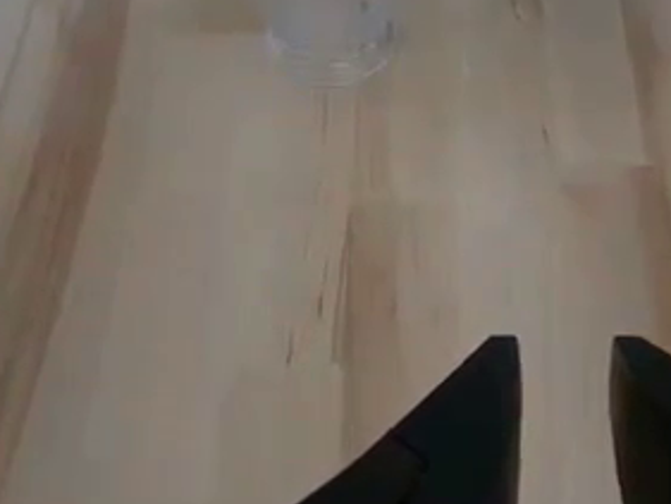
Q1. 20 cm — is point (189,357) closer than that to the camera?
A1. no

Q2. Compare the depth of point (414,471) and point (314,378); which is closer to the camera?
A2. Point (414,471) is closer.

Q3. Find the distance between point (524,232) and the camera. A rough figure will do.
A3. That's 32 cm.

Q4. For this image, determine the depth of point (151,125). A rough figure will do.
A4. That's 38 cm.

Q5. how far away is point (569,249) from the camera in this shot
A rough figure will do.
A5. I'd say 32 cm.

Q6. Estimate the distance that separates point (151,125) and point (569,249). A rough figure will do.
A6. About 20 cm, straight-line.

